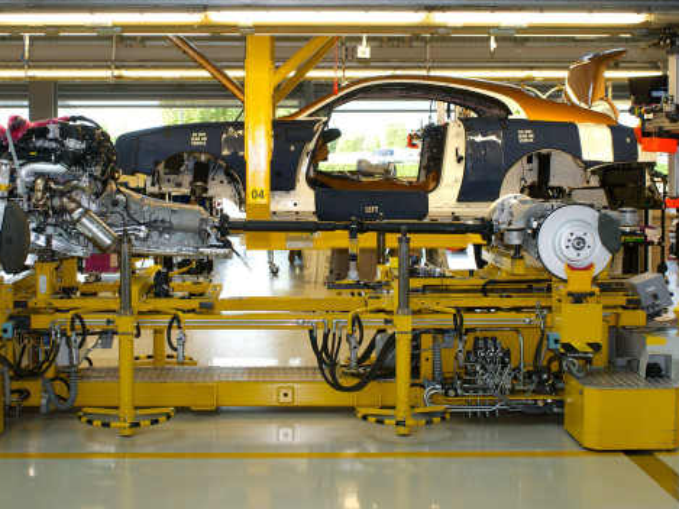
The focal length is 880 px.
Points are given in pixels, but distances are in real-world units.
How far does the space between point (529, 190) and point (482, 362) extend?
4070 millimetres

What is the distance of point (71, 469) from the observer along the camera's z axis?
4.45 metres

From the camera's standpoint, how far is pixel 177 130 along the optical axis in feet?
26.2

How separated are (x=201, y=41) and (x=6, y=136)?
7858 mm

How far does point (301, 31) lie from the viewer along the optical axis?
7.16 metres

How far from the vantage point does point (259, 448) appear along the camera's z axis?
15.8 feet

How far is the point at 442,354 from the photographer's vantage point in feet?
18.5

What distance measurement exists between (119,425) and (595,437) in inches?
104

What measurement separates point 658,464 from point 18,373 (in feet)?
12.0

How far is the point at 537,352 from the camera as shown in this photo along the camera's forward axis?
5285mm

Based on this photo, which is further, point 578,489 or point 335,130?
point 335,130

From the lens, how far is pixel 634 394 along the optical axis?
15.7 ft

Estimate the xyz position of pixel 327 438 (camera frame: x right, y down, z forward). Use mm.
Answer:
(-67, 1042, 4999)

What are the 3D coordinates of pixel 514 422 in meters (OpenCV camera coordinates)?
(1.05, 1.01, 5.37)

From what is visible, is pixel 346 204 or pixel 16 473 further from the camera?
pixel 346 204

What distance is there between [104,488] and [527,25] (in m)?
5.00

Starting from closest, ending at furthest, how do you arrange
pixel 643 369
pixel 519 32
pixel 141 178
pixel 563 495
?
pixel 563 495, pixel 643 369, pixel 519 32, pixel 141 178

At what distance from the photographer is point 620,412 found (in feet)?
15.7

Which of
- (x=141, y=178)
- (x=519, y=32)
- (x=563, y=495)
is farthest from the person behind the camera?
(x=141, y=178)

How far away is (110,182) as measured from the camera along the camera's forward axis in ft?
19.0

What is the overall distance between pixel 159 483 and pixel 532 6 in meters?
4.53

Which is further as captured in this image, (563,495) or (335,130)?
(335,130)

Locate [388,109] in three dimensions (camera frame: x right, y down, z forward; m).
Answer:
(1.06, -3.14, 18.87)
